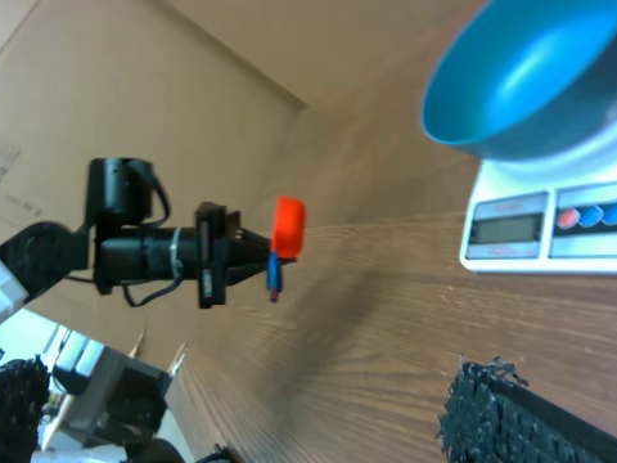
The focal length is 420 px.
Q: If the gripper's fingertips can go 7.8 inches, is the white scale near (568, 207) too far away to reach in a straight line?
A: Yes.
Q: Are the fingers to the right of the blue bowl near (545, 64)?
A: No.
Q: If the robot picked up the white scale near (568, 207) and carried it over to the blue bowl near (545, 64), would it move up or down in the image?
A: Up.
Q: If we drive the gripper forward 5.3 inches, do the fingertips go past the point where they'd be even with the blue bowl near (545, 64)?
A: No.
